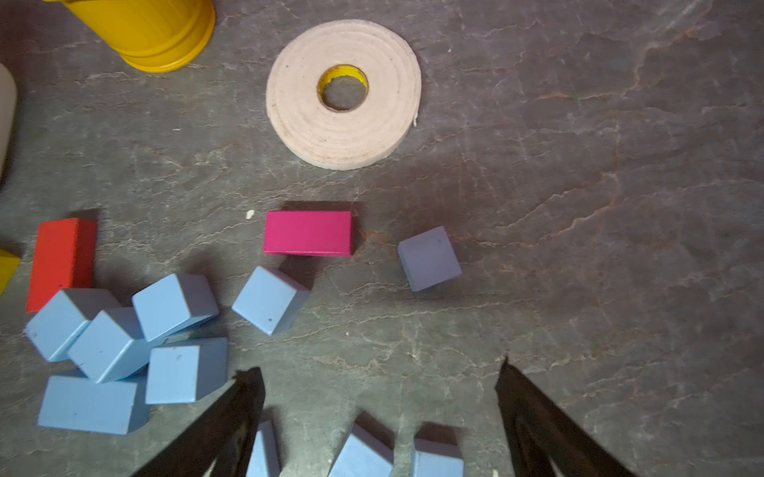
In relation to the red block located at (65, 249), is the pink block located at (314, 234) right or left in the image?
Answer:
right
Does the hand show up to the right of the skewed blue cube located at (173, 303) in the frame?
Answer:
yes
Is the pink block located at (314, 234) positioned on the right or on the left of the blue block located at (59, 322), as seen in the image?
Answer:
right
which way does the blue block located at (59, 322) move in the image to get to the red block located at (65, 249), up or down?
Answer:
up
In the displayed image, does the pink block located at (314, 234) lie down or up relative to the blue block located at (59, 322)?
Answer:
up
